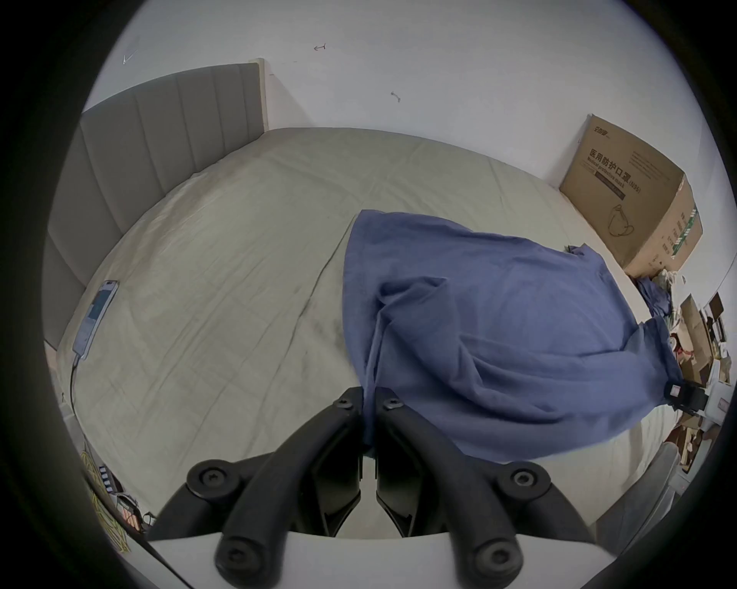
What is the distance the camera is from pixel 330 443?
0.208 ft

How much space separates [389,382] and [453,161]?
69.5 centimetres

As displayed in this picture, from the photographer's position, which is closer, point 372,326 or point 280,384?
point 280,384

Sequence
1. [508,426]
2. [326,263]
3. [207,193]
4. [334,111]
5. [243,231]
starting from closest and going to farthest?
[508,426]
[326,263]
[243,231]
[207,193]
[334,111]

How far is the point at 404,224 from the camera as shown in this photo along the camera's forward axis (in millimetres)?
296

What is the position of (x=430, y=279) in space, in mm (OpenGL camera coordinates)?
(69, 17, -236)

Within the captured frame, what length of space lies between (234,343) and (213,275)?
4.26 inches

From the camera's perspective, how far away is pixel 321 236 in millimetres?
284

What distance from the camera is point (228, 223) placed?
0.965ft

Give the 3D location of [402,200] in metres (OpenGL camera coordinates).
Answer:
(0.059, 0.169, -0.362)

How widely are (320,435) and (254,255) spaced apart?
25.3 cm

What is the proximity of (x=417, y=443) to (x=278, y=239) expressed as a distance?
284 mm

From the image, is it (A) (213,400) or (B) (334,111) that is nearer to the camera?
(A) (213,400)

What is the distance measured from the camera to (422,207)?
0.356 m

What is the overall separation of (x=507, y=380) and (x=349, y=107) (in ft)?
3.475

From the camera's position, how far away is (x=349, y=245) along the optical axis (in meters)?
0.269

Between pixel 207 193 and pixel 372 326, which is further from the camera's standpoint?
pixel 207 193

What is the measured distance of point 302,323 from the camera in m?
0.206

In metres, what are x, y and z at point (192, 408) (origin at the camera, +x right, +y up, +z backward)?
(-0.163, -0.104, -0.138)

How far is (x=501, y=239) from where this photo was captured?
0.303 metres

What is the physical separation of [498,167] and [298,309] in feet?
2.910

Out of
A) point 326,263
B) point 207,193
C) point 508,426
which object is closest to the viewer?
point 508,426

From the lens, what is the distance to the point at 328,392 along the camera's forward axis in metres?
0.169
